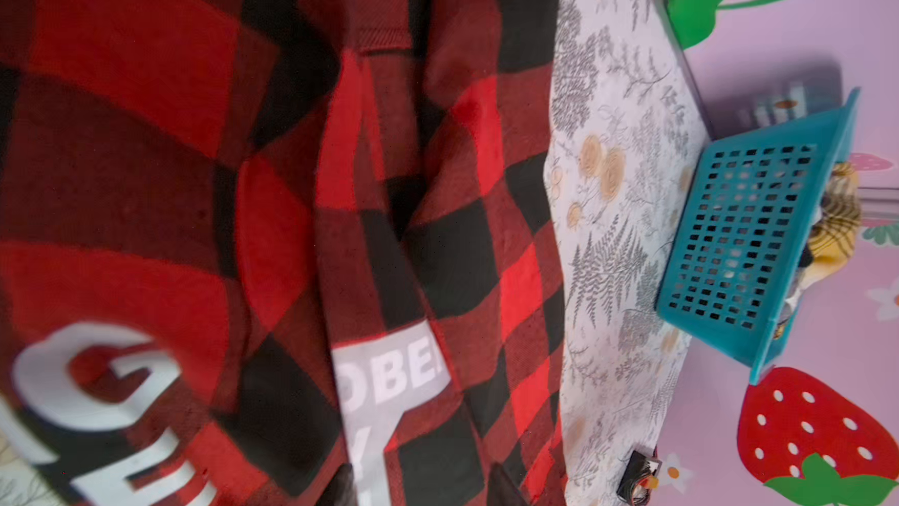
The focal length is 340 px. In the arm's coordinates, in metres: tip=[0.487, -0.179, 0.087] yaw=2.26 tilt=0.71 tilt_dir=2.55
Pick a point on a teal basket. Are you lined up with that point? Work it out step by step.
Teal basket: at (763, 170)
Going straight down, the gripper lands at: (358, 412)
Error right in the image ≈ 0.428 m
Error up in the image ≈ 0.080 m
Image right, in the arm's axes = (cos(yaw), sin(yaw)) = (cos(2.26), sin(2.26)) = (-0.636, 0.772)
Image up, in the arm's axes = (-sin(yaw), cos(yaw)) = (-0.772, -0.636)
Move = error right · image right + error up · image up = 0.428 · (-0.636, 0.772) + 0.080 · (-0.772, -0.636) = (-0.334, 0.280) m
New position = tip + move = (0.487, -0.179) + (-0.334, 0.280) = (0.153, 0.101) m
Length of the move = √((-0.334)² + 0.280²) = 0.436 m
Lined up (within 0.02 m)? 0.436 ≥ 0.02, so no
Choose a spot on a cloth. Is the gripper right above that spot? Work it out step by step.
Cloth: at (244, 151)
Going straight down, the gripper lands at: (358, 412)
Error right in the image ≈ -0.019 m
Error up in the image ≈ 0.081 m
Image right, in the arm's axes = (cos(yaw), sin(yaw)) = (cos(2.26), sin(2.26)) = (-0.636, 0.772)
Image up, in the arm's axes = (-sin(yaw), cos(yaw)) = (-0.772, -0.636)
Move = error right · image right + error up · image up = -0.019 · (-0.636, 0.772) + 0.081 · (-0.772, -0.636) = (-0.050, -0.066) m
New position = tip + move = (0.487, -0.179) + (-0.050, -0.066) = (0.437, -0.245) m
Length of the move = √((-0.050)² + (-0.066)²) = 0.083 m
Lined up (within 0.02 m)? 0.083 ≥ 0.02, so no
